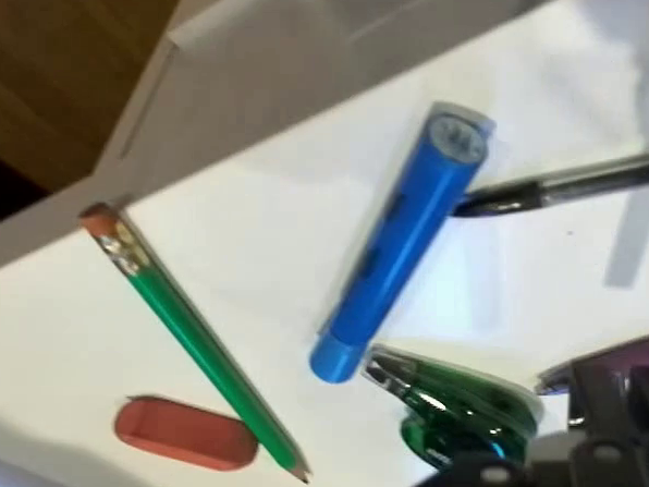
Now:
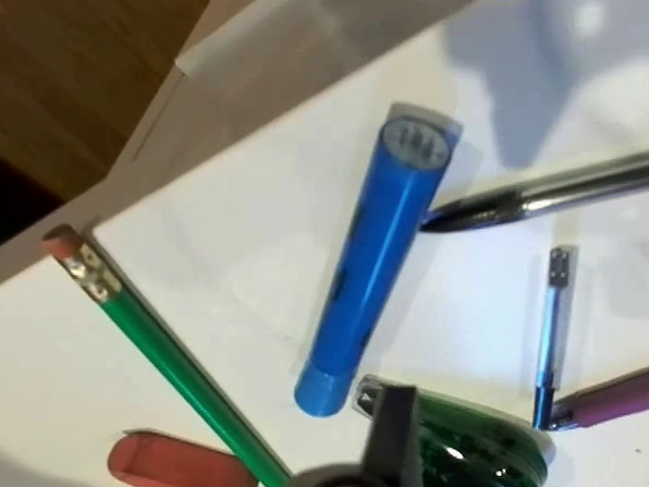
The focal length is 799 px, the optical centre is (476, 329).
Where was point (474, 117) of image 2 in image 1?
[502, 114]
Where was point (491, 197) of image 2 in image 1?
[514, 187]
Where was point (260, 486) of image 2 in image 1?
[261, 448]
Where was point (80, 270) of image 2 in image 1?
[113, 246]
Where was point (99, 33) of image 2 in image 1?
out of view
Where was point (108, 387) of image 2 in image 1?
[116, 355]
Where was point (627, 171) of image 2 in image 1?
[638, 168]
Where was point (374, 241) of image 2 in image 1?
[407, 225]
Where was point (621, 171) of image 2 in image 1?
[632, 168]
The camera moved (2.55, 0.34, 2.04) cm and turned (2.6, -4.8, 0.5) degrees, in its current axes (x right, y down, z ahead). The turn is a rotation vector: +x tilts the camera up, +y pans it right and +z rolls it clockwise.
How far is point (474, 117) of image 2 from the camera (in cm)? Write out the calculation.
In image 1: (502, 114)
Lens distortion: small
Without the rotation = (502, 114) rotated by (-2.6, 4.8, -0.5) degrees = (567, 151)
Parallax in x = 567 − 474 = 93 px
Pixels from centre = 567 − 476 = 91 px
Depth = (focal length × move right − pixels from centre × move ahead) ÷ parallax = (799 × 2.55 − 91 × 2.04) ÷ 93 = (2037.45 − 185.64) ÷ 93 = 1851.81 ÷ 93 = 19.9 cm
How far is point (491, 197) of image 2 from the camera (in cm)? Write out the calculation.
In image 1: (514, 187)
Lens distortion: small
Without the rotation = (514, 187) rotated by (-2.6, 4.8, -0.5) degrees = (580, 223)
Parallax in x = 580 − 491 = 89 px
Pixels from centre = 580 − 476 = 104 px
Depth = (focal length × move right − pixels from centre × move ahead) ÷ parallax = (799 × 2.55 − 104 × 2.04) ÷ 89 = (2037.45 − 212.16) ÷ 89 = 1825.29 ÷ 89 = 20.5 cm
